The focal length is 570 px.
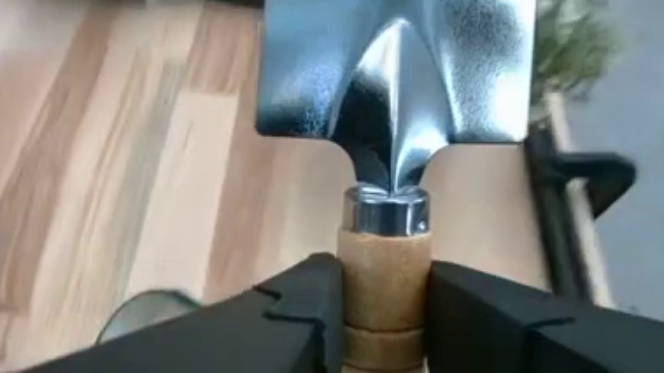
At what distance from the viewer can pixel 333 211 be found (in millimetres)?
384

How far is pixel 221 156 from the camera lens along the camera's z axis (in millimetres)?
391

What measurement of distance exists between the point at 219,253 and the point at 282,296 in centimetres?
29.0

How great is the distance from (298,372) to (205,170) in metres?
0.346

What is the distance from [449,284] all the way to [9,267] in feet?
1.031

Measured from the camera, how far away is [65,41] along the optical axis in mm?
426

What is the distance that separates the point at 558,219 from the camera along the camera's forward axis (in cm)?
39.5

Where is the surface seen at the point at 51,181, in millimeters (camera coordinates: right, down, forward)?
(-177, -3, 357)

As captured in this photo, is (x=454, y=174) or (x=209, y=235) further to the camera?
(x=454, y=174)

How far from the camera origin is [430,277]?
91 millimetres

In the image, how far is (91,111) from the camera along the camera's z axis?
39.4 centimetres

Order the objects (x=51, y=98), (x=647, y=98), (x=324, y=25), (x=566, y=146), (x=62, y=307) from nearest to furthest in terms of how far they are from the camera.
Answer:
(x=324, y=25)
(x=62, y=307)
(x=51, y=98)
(x=566, y=146)
(x=647, y=98)

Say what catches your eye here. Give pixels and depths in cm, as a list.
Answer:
- trowel (393, 35): 9.4 cm

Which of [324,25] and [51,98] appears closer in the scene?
[324,25]

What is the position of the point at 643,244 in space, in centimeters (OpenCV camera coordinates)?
(84.1, 15.6, 153.1)

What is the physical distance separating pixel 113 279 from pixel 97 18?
0.746 ft

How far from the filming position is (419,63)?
95 mm

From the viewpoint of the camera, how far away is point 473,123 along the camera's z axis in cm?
9.7
